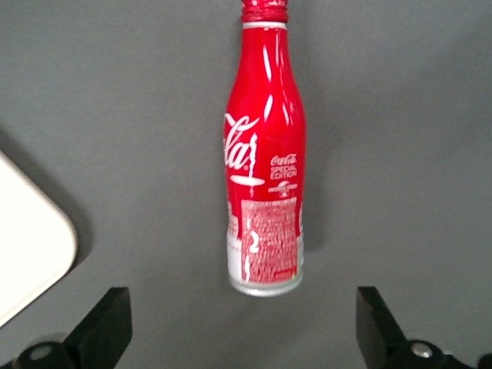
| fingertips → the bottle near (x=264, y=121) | 100mm |
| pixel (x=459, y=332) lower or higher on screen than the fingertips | lower |
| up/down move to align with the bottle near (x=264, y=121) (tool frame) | 68mm up |
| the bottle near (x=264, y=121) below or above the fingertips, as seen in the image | above |
